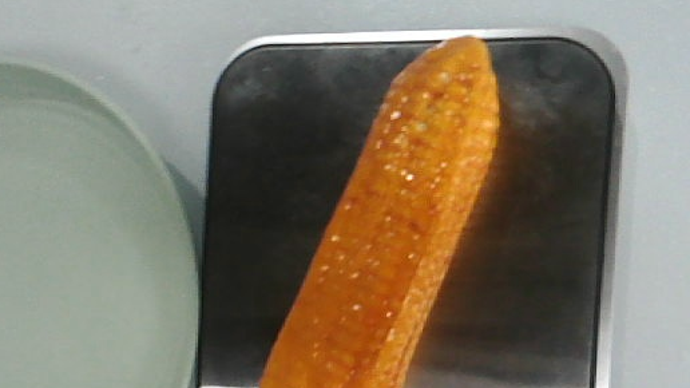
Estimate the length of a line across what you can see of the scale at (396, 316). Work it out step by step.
True span ≈ 13.7 cm
Edges: (202, 305), (609, 328)
Span in pixels = √((609 - 202)² + (328 - 305)²) = 408 px
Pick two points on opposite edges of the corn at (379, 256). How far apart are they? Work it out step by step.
True span ≈ 3.7 cm
Edges: (324, 235), (441, 280)
Span in pixels = √((441 - 324)² + (280 - 235)²) = 125 px
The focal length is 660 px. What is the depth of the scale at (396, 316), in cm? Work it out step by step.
Distance from the camera = focal length · true span / span in pixels = 660 · 13.7 / 408 = 22.2 cm
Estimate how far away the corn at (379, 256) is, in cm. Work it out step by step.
Distance from the camera = focal length · true span / span in pixels = 660 · 3.7 / 125 = 19.5 cm
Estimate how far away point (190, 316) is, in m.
0.24
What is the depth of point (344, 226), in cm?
18.6
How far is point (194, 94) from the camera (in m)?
0.27
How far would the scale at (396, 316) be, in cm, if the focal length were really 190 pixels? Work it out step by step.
Distance from the camera = focal length · true span / span in pixels = 190 · 13.7 / 408 = 6.4 cm
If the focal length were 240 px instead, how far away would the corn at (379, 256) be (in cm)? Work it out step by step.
Distance from the camera = focal length · true span / span in pixels = 240 · 3.7 / 125 = 7.1 cm
